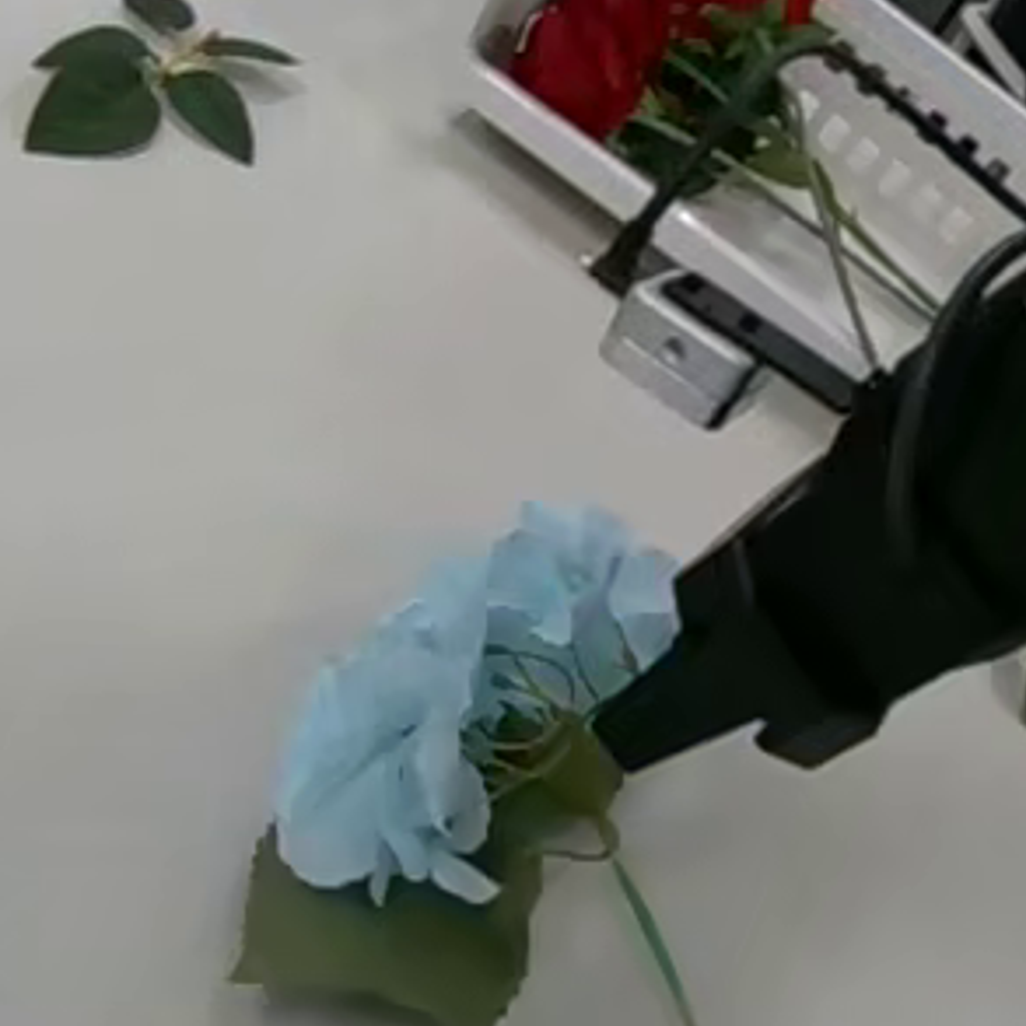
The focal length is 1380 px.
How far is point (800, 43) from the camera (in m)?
0.777
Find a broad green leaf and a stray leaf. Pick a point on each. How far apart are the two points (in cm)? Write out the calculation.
Broad green leaf: pixel (215, 110), depth ~ 62.1 cm
Stray leaf: pixel (92, 110), depth ~ 57.6 cm
Difference across the image ~ 4.1 cm
Depth difference = 62.1 - 57.6 = 4.5 cm
Straight-line distance = sqrt(difference across the image**2 + depth difference**2) = sqrt(4.1**2 + 4.5**2) = 6.1 cm
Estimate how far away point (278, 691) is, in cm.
44.1
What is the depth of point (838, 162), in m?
0.896
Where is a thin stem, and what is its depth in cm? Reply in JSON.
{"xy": [639, 912], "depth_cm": 45.4}
